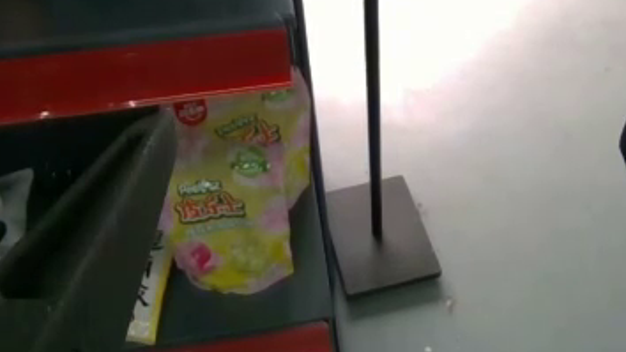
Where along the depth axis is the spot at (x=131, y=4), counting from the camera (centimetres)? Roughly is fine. 39
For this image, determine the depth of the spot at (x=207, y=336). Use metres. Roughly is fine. 0.68
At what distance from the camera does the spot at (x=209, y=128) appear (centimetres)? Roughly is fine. 62
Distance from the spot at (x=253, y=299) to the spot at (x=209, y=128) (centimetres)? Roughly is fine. 22
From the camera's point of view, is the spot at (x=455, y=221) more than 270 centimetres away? No
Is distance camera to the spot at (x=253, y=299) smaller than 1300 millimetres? Yes
